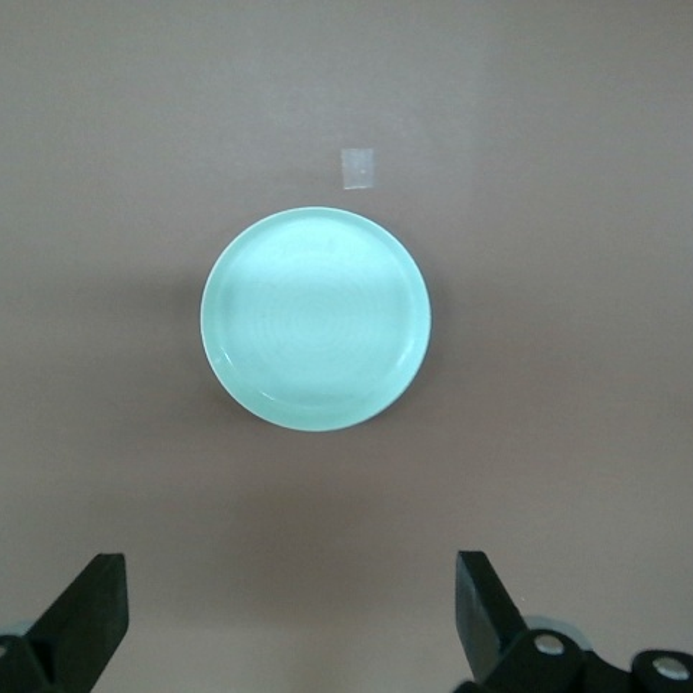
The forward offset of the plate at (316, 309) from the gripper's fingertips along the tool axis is 30.6 cm.
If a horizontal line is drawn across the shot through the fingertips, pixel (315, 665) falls below it.
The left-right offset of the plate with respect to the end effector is 0.2 cm to the right.
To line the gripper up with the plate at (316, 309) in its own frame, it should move 0.2 cm to the right and 7.1 cm up.
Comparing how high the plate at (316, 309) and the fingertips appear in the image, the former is higher.
